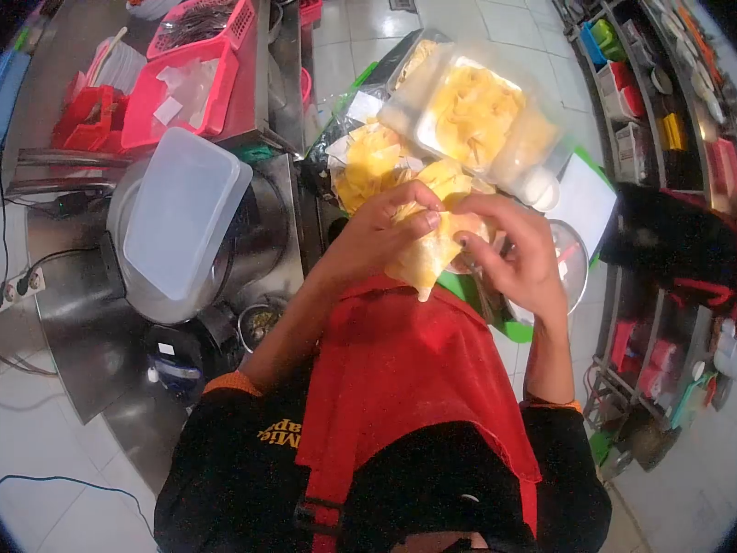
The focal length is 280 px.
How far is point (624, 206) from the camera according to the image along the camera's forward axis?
1.09 metres

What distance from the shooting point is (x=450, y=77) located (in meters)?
0.42

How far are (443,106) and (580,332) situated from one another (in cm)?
193.1

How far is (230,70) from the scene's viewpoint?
434 mm

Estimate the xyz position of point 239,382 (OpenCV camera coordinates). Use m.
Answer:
(-0.165, 0.134, 0.315)

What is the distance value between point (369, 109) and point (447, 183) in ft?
1.19

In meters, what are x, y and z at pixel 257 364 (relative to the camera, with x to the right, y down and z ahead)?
(-0.141, 0.110, 0.326)

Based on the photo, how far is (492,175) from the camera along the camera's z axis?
461 millimetres

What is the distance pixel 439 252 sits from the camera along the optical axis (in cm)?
27.4

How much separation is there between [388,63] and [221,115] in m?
0.37

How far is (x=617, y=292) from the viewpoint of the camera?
4.099ft

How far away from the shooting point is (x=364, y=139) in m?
0.51

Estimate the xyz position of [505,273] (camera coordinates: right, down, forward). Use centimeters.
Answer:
(12.6, -0.3, 23.9)

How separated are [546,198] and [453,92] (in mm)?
288

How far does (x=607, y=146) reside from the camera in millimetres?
1126

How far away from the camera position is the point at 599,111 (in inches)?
43.43
